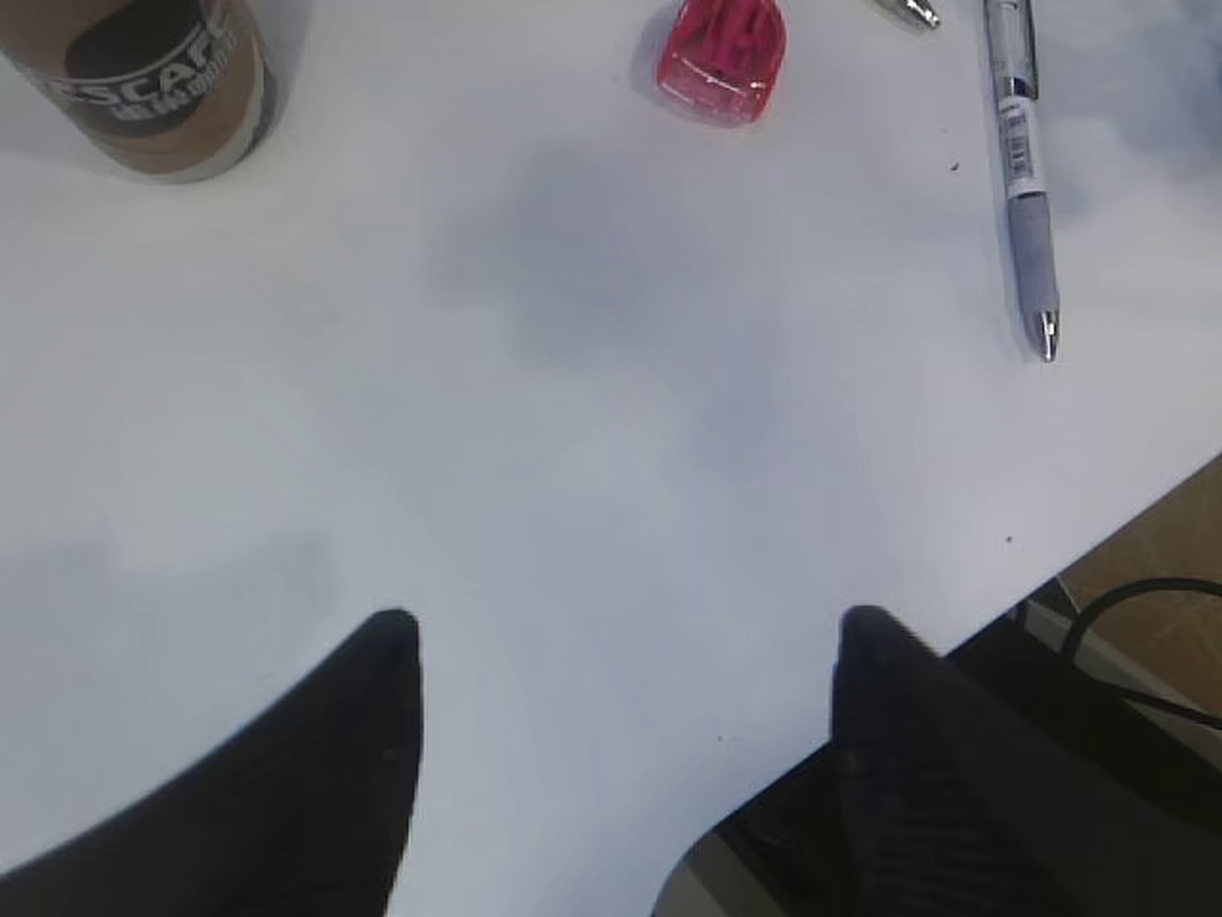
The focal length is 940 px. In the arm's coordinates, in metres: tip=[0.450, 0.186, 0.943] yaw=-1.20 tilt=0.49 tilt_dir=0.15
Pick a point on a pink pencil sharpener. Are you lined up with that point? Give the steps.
Pink pencil sharpener: at (722, 56)
Going straight down, the gripper lands at: (558, 590)
Gap right in the image ≈ 0.049 m
Gap up in the image ≈ 0.167 m
Image right, in the arm's axes = (cos(yaw), sin(yaw)) = (cos(-1.20), sin(-1.20)) = (0.362, -0.932)
Image up, in the arm's axes = (-sin(yaw), cos(yaw)) = (0.932, 0.362)
Move = gap right × image right + gap up × image up = 0.049 × (0.362, -0.932) + 0.167 × (0.932, 0.362) = (0.173, 0.015) m
Target = tip + move = (0.450, 0.186) + (0.173, 0.015) = (0.623, 0.201) m
Distance to move = √(0.173² + 0.015²) = 0.174 m
Lined up (within 0.02 m)? 0.174 ≥ 0.02, so no
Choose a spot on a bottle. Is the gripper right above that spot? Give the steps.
Bottle: at (167, 81)
Going straight down, the gripper lands at: (558, 590)
Gap right in the image ≈ -0.101 m
Gap up in the image ≈ 0.127 m
Image right, in the arm's axes = (cos(yaw), sin(yaw)) = (cos(-1.20), sin(-1.20)) = (0.362, -0.932)
Image up, in the arm's axes = (-sin(yaw), cos(yaw)) = (0.932, 0.362)
Move = gap right × image right + gap up × image up = -0.101 × (0.362, -0.932) + 0.127 × (0.932, 0.362) = (0.082, 0.140) m
Target = tip + move = (0.450, 0.186) + (0.082, 0.140) = (0.532, 0.326) m
Distance to move = √(0.082² + 0.140²) = 0.162 m
Lined up (within 0.02 m)? 0.162 ≥ 0.02, so no
